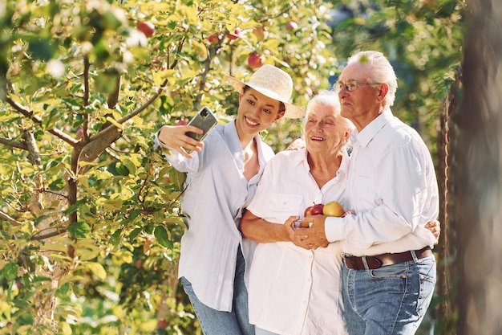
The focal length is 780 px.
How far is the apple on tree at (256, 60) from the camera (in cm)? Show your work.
Edge pixels: (254, 52), (254, 69)
Real size ≈ 10.5 cm
Size in pixels = 69 - 52 = 17 px
Distance from the camera = focal length · real size / size in pixels = 780 · 10.5 / 17 = 481.8 cm
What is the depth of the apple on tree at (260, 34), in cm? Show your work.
Edge pixels: (255, 27), (264, 39)
Real size ≈ 9.5 cm
Size in pixels = √((264 - 255)² + (39 - 27)²) = 15 px
Distance from the camera = focal length · real size / size in pixels = 780 · 9.5 / 15 = 494.0 cm
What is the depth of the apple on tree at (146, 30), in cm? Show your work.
Edge pixels: (136, 28), (154, 28)
Real size ≈ 7.0 cm
Size in pixels = 154 - 136 = 18 px
Distance from the camera = focal length · real size / size in pixels = 780 · 7.0 / 18 = 303.3 cm
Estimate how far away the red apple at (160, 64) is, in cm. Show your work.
Edge pixels: (151, 64), (167, 64)
Real size ≈ 8.0 cm
Size in pixels = 167 - 151 = 16 px
Distance from the camera = focal length · real size / size in pixels = 780 · 8.0 / 16 = 390.0 cm
